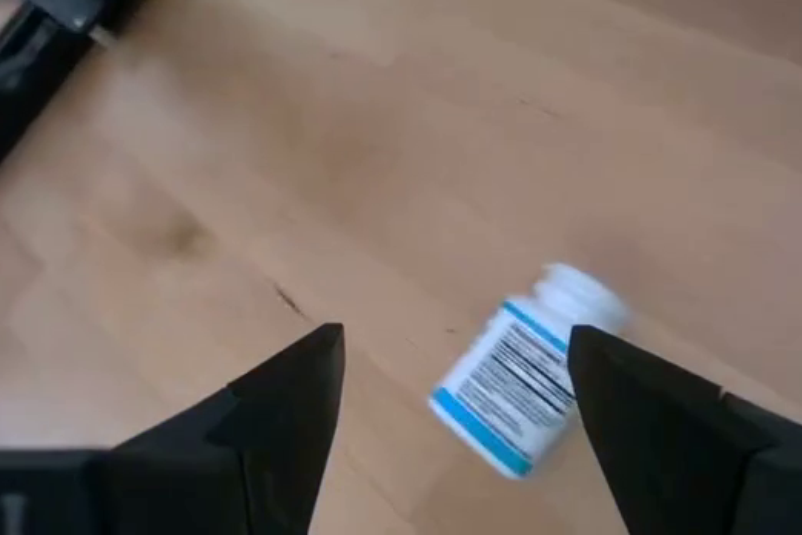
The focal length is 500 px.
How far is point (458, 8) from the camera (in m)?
0.30
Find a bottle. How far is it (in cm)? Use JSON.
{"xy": [501, 398], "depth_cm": 21.0}
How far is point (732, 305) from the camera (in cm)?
21.6
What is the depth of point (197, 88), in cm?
34.3
